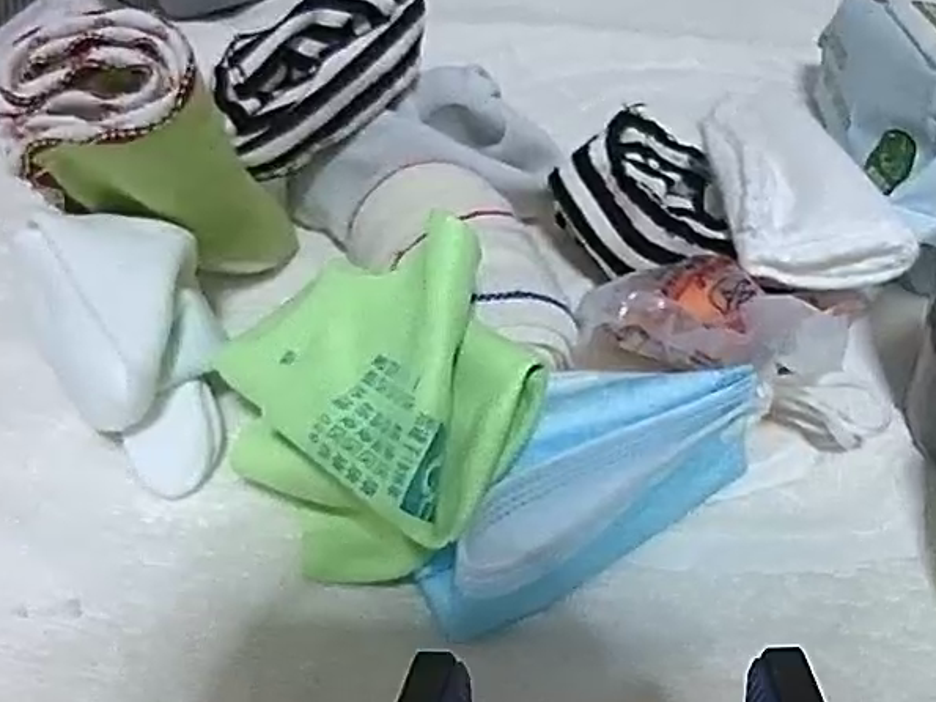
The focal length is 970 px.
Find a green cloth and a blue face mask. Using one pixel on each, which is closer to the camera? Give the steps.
Green cloth: pixel (398, 405), depth ~ 17.8 cm
Blue face mask: pixel (625, 455), depth ~ 20.2 cm
Depths: 17.8 < 20.2
Answer: green cloth
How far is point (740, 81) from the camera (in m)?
0.40
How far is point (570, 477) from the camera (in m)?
0.20
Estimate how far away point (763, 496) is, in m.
0.23
